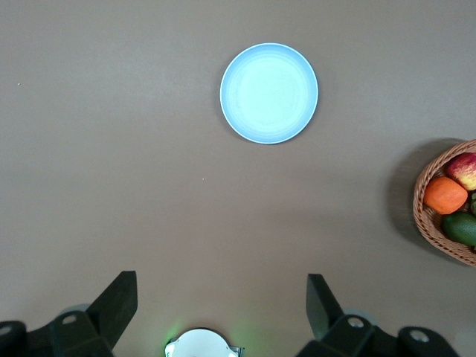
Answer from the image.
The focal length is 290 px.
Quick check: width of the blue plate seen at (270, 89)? 19.9 centimetres
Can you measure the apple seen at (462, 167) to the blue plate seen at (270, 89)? 40.5 centimetres
